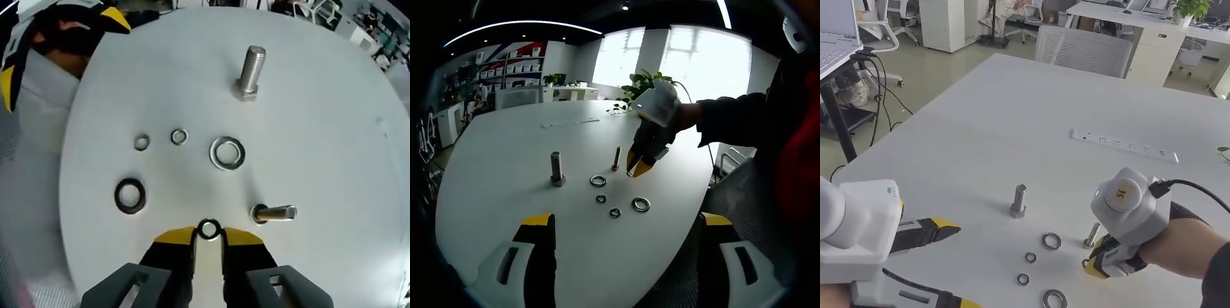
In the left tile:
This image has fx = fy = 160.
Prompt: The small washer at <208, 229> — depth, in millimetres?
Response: 116mm

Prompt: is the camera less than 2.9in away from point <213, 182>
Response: no

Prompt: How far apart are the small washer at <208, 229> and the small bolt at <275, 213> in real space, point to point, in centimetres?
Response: 5.1cm

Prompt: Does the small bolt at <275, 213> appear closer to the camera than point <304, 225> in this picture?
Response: yes

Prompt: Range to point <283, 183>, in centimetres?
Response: 14.7cm

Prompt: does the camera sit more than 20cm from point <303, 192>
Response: no

